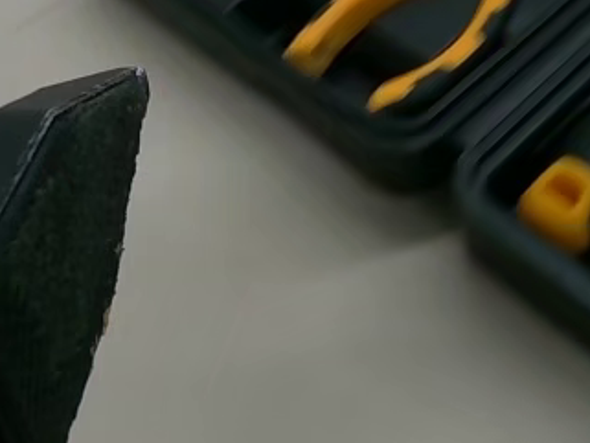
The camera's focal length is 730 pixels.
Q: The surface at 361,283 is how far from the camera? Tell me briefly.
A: The estimated depth of the surface at 361,283 from the camera is 18.8 centimeters.
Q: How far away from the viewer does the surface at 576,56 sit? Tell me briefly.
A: In camera coordinates, the surface at 576,56 has a depth of 18.8 centimeters.
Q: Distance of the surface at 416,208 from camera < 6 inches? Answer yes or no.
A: No.
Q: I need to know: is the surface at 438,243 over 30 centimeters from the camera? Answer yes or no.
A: No.
